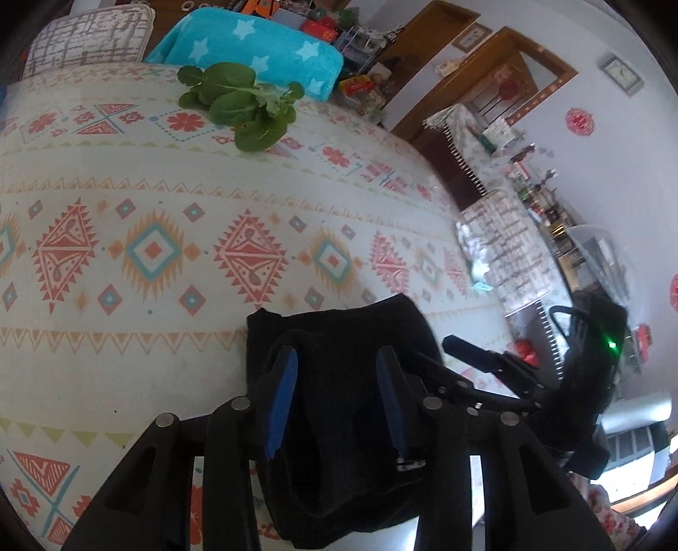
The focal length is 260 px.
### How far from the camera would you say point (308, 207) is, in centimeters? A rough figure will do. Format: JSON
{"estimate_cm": 30}

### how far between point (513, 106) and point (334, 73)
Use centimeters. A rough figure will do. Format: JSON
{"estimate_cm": 302}

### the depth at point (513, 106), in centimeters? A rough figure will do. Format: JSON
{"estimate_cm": 199}

